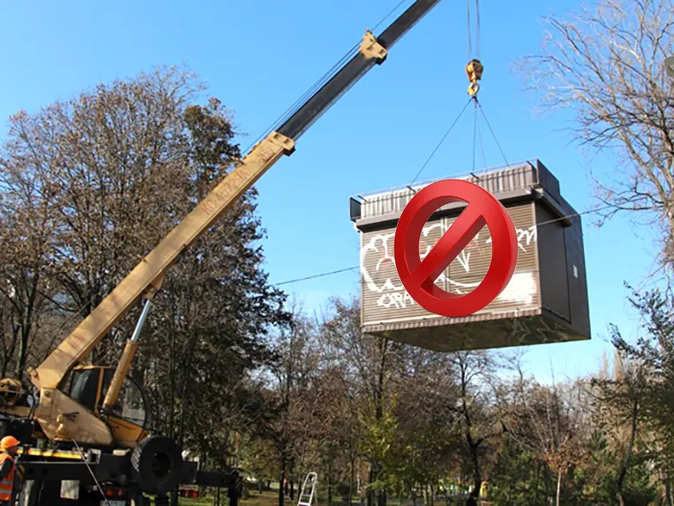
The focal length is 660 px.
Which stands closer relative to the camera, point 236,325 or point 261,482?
point 236,325

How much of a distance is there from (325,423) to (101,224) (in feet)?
45.2

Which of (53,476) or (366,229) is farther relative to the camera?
(366,229)

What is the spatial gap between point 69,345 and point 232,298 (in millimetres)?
11627

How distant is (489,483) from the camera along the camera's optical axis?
38215mm

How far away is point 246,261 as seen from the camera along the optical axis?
28.6 metres

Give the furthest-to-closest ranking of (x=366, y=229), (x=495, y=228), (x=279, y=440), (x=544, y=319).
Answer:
(x=279, y=440) → (x=366, y=229) → (x=544, y=319) → (x=495, y=228)

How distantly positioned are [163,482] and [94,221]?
17310 millimetres

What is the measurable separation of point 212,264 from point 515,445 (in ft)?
85.8

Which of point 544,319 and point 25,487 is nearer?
point 25,487

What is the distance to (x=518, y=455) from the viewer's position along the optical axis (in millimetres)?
39599

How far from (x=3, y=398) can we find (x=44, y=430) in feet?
4.56

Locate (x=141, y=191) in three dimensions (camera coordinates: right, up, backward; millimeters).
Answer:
(-8101, 2534, -27280)

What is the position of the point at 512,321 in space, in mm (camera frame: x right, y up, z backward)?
(4244, -1642, -16081)

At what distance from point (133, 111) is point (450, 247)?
21773 millimetres

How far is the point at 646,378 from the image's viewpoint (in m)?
23.8

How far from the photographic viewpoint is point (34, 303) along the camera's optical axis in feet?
118

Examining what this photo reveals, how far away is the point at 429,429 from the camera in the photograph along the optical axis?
30278mm

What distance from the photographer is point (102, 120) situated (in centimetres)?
2854

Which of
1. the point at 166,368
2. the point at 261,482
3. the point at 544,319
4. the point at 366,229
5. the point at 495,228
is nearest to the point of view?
the point at 495,228

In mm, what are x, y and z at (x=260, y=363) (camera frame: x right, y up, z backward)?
(-3925, -5661, -33865)

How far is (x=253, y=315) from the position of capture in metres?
34.2

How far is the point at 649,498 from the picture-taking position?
3670 centimetres
